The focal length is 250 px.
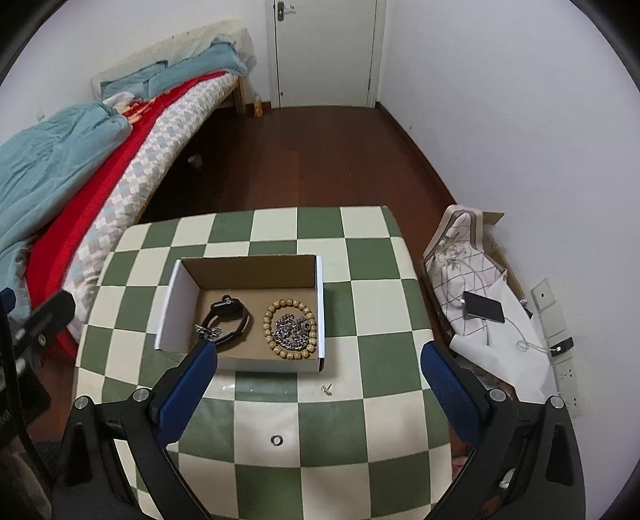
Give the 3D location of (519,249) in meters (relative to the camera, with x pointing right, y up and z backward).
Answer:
(0.694, 0.076, -0.639)

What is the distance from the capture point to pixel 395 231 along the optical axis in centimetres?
40.8

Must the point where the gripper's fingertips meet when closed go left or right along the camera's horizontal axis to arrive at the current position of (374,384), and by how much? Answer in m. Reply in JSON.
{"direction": "right", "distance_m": 0.066}

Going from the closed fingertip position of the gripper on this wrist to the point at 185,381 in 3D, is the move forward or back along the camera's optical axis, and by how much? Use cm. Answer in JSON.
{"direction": "back", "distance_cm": 5.5}

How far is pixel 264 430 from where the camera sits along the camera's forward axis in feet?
0.778

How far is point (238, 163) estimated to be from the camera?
1310mm

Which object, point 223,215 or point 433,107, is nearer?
point 223,215

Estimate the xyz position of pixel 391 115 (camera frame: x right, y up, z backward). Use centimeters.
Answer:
(58.9, 126.1, -164.3)

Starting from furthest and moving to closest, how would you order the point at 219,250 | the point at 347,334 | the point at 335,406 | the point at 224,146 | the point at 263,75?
the point at 263,75 > the point at 224,146 > the point at 219,250 > the point at 347,334 > the point at 335,406

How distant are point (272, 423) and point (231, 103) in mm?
2396

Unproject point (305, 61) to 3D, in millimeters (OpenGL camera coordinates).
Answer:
(-112, 1739, -1489)

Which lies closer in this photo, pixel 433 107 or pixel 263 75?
pixel 433 107

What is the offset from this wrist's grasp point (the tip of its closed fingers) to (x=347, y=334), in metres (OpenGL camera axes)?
(0.036, -0.043, -0.178)

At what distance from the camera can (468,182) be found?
2.981ft

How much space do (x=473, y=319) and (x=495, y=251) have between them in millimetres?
319

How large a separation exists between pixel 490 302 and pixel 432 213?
63.2 cm

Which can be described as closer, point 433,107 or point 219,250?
point 219,250

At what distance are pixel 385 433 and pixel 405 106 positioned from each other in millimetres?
1841

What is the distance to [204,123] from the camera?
1.709 m

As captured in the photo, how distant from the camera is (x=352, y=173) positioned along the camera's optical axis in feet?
4.103

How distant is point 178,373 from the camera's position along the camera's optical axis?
7.5 centimetres

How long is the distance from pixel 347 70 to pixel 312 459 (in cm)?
237.2

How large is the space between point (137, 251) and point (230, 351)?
11.22 inches

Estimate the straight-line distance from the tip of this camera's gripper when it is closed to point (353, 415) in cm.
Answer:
18.1

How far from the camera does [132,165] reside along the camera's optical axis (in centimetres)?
53.2

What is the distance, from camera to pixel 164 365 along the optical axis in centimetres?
27.1

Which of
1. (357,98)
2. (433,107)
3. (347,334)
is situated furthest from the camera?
(357,98)
